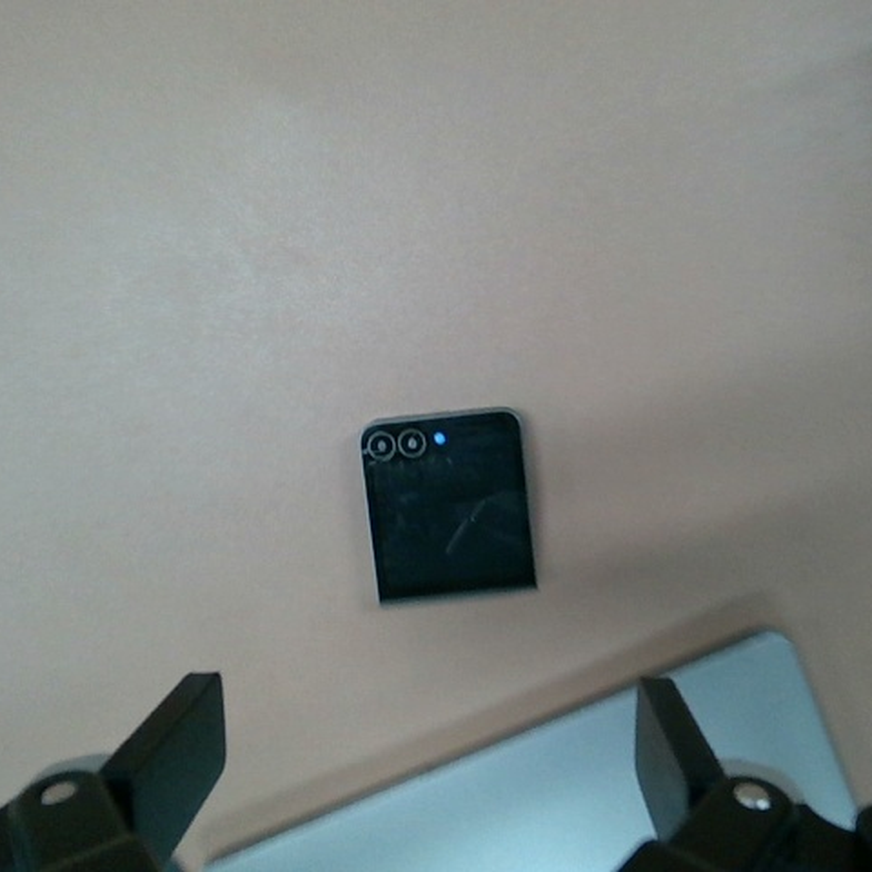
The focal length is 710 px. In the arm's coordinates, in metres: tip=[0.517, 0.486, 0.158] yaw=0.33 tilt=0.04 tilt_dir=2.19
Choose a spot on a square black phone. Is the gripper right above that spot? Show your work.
Square black phone: pixel (444, 473)
Going straight down, the gripper lands at: (459, 541)
Offset right in the picture ~ -0.007 m
Offset up in the picture ~ 0.032 m
Picture right, in the arm's axes = (cos(yaw), sin(yaw)) = (cos(0.33), sin(0.33)) = (0.946, 0.324)
Picture up, in the arm's axes = (-sin(yaw), cos(yaw)) = (-0.324, 0.946)
Move = offset right * picture right + offset up * picture up = -0.007 * (0.946, 0.324) + 0.032 * (-0.324, 0.946) = (-0.017, 0.028) m
Goal = tip + move = (0.517, 0.486) + (-0.017, 0.028) = (0.500, 0.514) m
Length of the move = sqrt((-0.017)**2 + 0.028**2) = 0.033 m
Lined up (within 0.02 m)? 0.033 >= 0.02, so no
